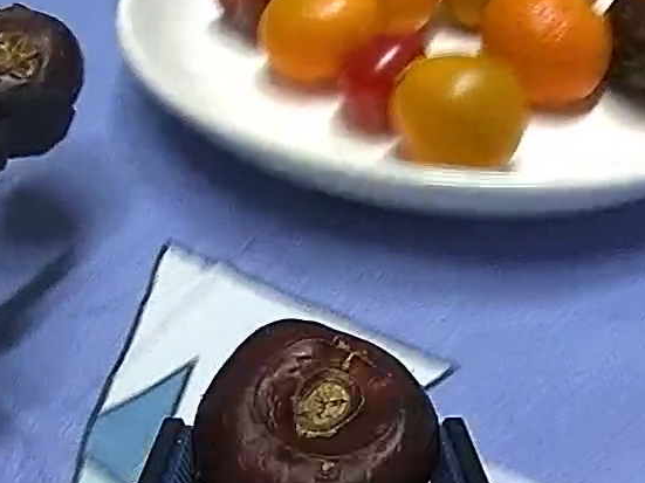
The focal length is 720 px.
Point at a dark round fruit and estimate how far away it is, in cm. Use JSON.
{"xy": [314, 433], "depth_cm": 11.2}
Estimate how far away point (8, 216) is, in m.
0.222
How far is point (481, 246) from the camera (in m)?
0.199
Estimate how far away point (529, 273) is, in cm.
19.1
